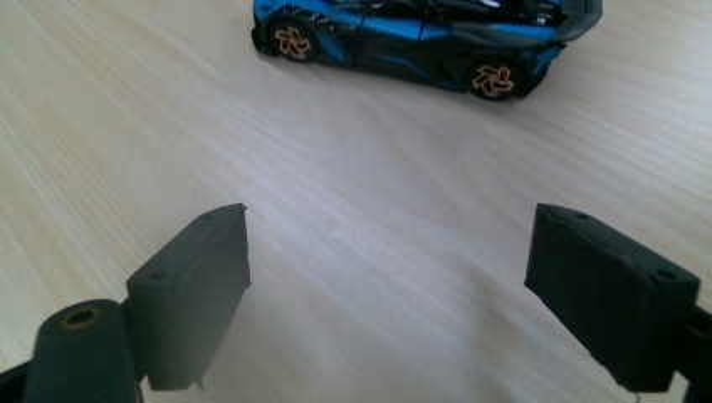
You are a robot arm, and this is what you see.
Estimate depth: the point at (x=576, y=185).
About 13.9 cm from the camera.
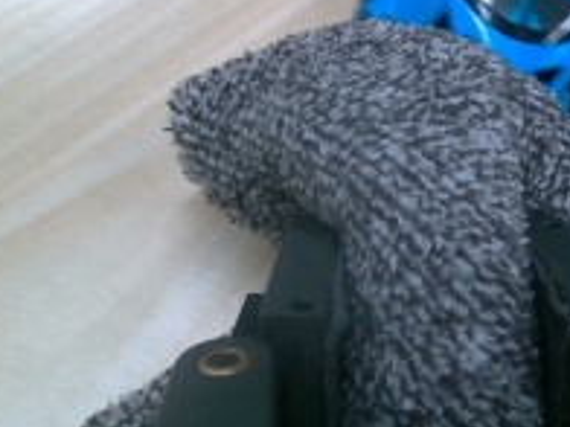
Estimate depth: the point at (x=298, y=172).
About 8.3 cm from the camera.
